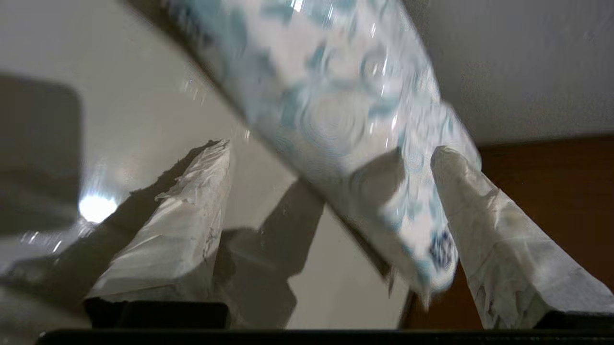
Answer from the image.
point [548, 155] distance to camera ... 23 centimeters
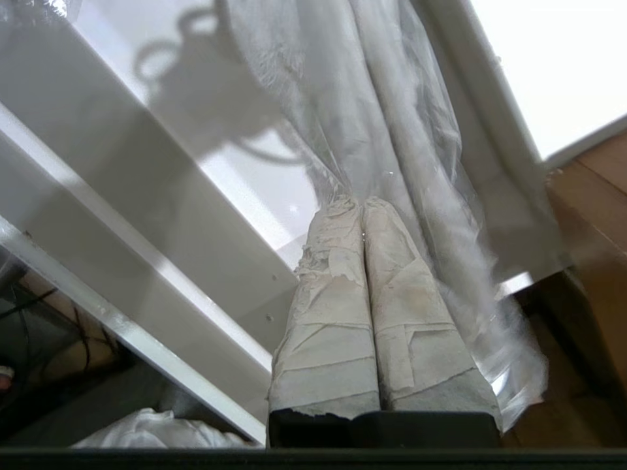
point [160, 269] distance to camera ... 33 centimeters
